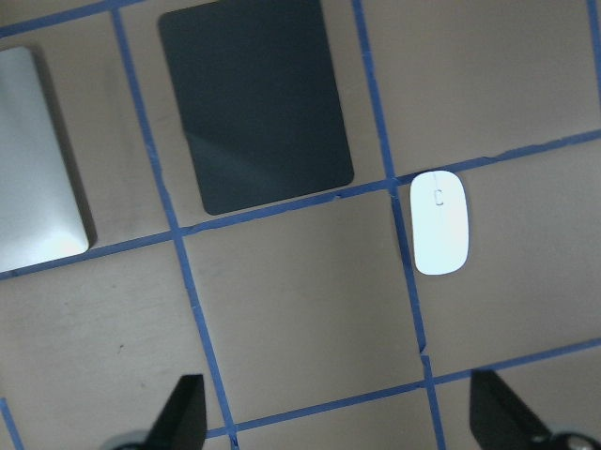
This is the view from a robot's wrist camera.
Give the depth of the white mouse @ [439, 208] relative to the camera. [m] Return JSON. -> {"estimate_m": 0.456}
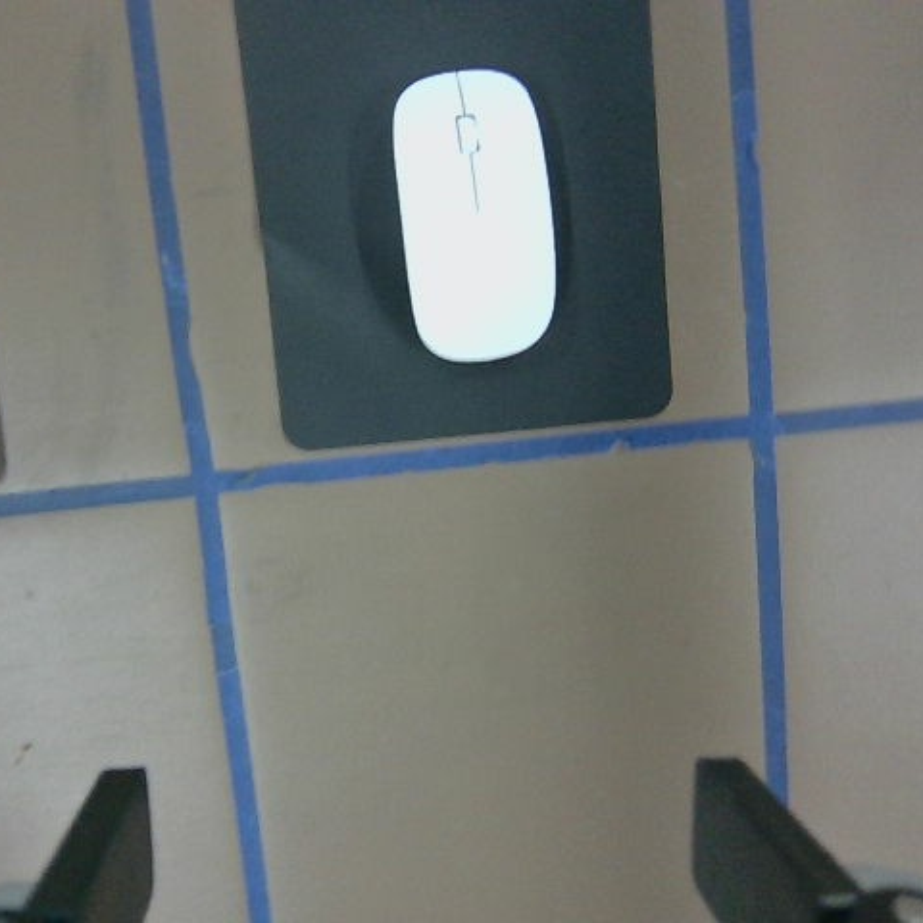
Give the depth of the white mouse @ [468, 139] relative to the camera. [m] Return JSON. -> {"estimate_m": 0.339}
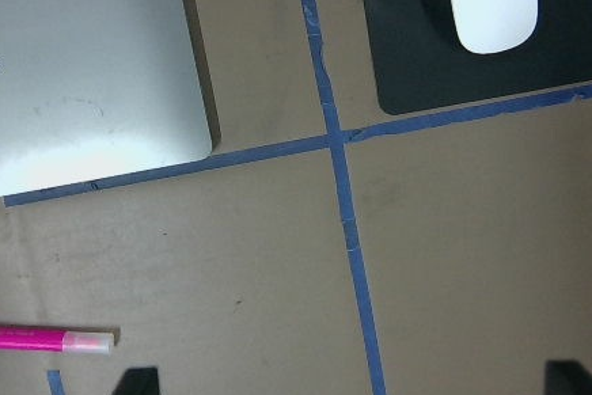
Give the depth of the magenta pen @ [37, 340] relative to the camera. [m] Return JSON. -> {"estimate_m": 0.477}
